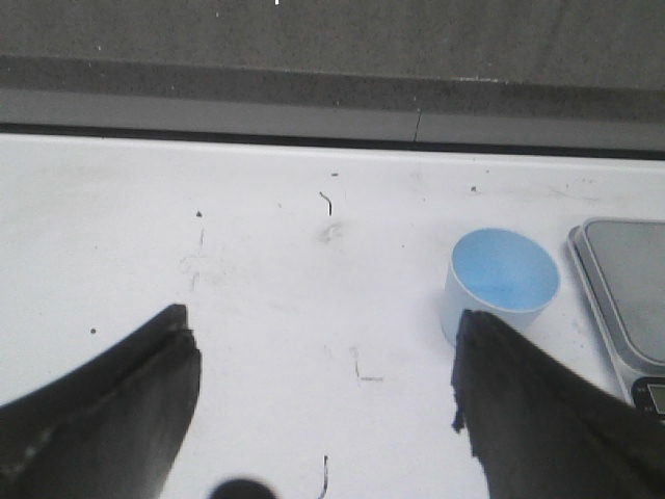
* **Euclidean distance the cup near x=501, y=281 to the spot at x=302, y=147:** 267 mm
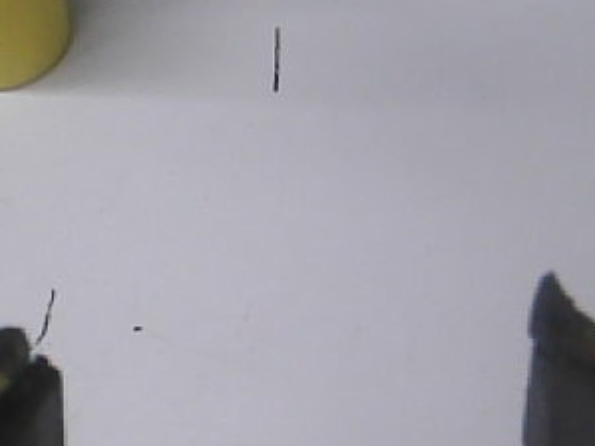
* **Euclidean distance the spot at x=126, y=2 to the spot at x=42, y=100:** 67 mm
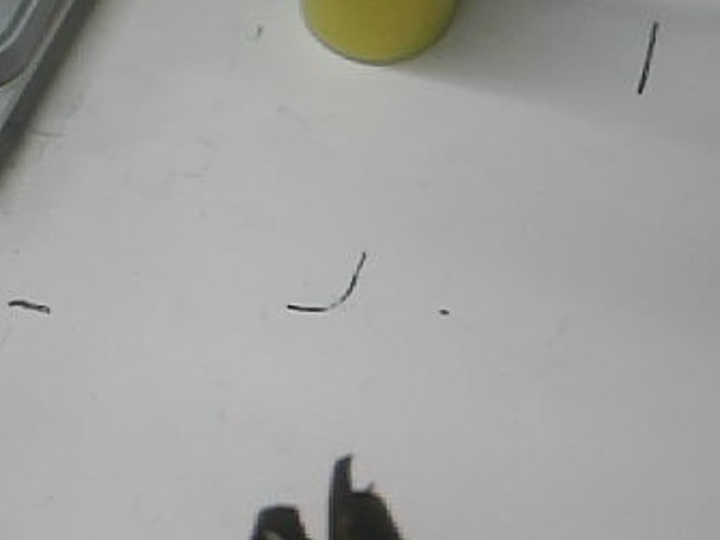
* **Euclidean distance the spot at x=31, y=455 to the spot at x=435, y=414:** 136 mm
